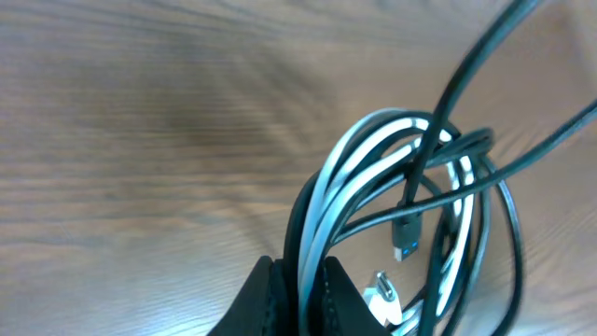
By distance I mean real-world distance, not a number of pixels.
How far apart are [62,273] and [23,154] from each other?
9.6 cm

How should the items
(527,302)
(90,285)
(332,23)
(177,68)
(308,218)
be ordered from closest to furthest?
(308,218) < (90,285) < (177,68) < (332,23) < (527,302)

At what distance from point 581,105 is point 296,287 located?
0.791 metres

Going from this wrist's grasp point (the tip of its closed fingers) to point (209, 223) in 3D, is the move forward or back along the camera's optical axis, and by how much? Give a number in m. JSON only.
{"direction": "forward", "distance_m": 0.179}

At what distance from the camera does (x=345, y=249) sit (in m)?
0.325

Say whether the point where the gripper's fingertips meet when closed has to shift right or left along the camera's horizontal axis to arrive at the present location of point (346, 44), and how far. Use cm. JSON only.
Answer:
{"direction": "right", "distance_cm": 6.0}

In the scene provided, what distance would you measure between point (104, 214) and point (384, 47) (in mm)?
381

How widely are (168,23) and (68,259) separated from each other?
0.746 ft

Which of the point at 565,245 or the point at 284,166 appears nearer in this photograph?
the point at 284,166

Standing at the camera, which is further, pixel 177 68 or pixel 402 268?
pixel 402 268

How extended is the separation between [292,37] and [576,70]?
2.141ft

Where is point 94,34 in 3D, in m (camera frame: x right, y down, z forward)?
(-0.184, -0.120, 0.268)

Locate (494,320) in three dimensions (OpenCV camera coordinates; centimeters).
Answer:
(25.3, 19.8, 39.0)

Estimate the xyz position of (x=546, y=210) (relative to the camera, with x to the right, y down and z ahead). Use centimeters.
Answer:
(39.7, 6.8, 48.5)

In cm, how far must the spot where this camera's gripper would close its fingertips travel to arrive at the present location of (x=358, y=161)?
4.1

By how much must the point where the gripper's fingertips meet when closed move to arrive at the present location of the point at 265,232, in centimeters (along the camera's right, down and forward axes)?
(-3.3, 2.9, 19.8)

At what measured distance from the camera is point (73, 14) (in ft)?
0.867

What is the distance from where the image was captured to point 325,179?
9.5 cm

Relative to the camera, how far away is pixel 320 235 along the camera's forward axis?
8.8 cm

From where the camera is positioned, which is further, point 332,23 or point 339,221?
point 332,23

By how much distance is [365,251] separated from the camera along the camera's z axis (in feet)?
1.097

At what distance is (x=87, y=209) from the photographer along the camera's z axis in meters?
0.239

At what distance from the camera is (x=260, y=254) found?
0.942ft

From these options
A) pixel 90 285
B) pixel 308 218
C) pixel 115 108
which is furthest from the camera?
pixel 115 108

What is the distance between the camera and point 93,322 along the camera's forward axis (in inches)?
8.93

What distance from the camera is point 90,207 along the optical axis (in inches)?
9.46

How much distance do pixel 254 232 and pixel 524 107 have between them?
52.1cm
